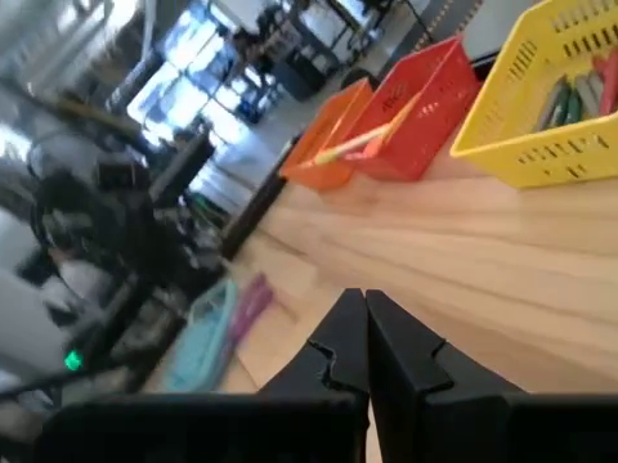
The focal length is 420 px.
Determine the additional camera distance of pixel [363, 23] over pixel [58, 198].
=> 210.2 centimetres
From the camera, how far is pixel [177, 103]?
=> 304.9 centimetres
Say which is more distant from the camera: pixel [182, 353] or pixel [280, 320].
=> pixel [182, 353]
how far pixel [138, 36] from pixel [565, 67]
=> 318.4 centimetres
